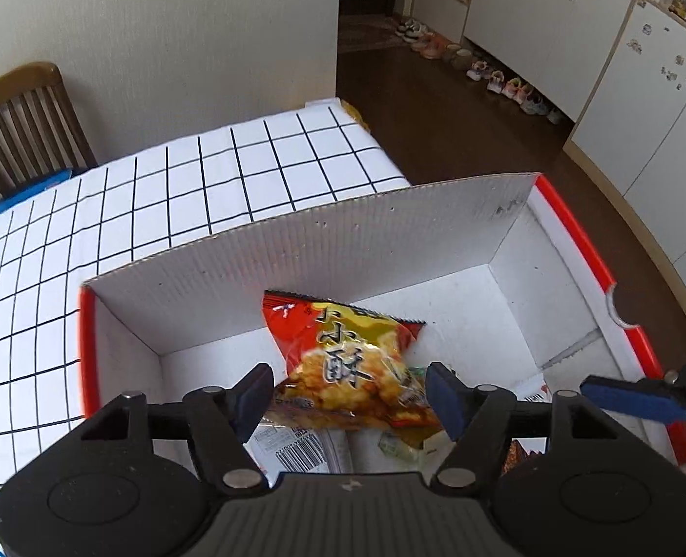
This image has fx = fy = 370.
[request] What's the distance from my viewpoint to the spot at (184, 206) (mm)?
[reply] 316 mm
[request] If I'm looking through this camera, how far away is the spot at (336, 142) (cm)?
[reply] 36.4 cm
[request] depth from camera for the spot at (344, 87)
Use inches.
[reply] 67.9 in
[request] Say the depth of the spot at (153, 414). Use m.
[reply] 0.088 m
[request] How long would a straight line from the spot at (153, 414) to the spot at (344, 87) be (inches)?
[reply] 76.2 in
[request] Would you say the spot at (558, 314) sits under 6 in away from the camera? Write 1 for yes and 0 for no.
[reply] 0
